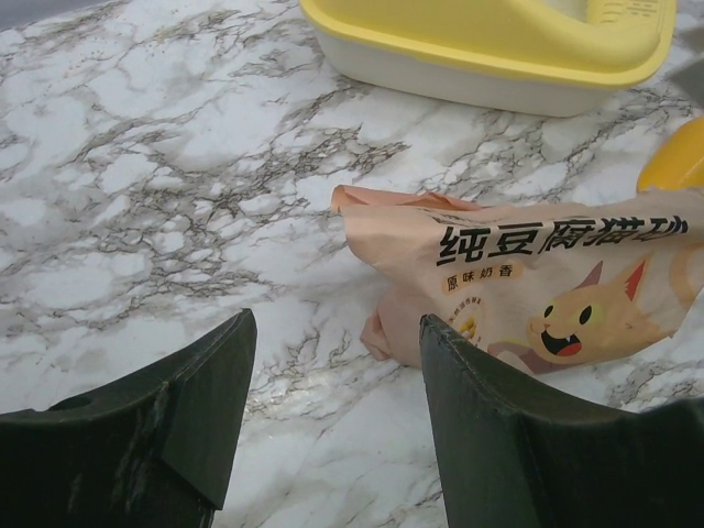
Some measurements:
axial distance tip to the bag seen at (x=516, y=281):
0.079 meters.
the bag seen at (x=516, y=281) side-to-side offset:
0.104 meters to the right.
